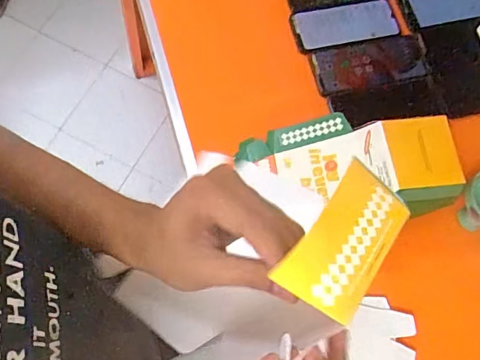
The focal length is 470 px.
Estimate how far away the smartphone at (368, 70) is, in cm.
72.2
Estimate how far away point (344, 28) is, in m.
0.73
